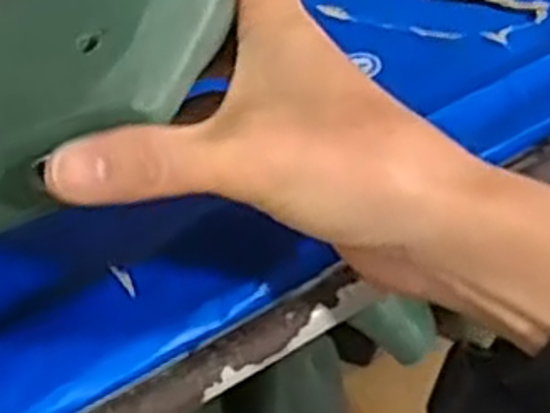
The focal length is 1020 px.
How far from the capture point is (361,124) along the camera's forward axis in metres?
0.314

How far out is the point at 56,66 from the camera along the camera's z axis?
333mm

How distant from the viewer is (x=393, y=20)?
0.555 m

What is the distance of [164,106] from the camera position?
317mm

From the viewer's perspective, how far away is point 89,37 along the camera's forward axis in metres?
0.332

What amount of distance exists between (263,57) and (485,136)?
0.154 m

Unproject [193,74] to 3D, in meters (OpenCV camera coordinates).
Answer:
(-0.027, -0.043, 0.332)

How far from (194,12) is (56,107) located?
57 mm

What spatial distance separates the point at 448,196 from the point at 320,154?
4.0cm

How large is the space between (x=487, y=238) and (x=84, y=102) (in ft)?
0.424

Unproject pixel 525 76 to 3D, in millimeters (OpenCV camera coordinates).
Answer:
(113, -60, 473)

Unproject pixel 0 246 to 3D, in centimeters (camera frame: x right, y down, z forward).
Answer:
(-12.5, 1.8, 46.0)

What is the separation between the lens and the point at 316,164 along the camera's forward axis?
306mm

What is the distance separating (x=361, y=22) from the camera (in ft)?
1.843

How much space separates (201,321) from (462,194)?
0.120 meters

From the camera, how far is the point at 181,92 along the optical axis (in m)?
0.325

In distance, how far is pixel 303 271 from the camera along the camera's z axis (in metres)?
0.394
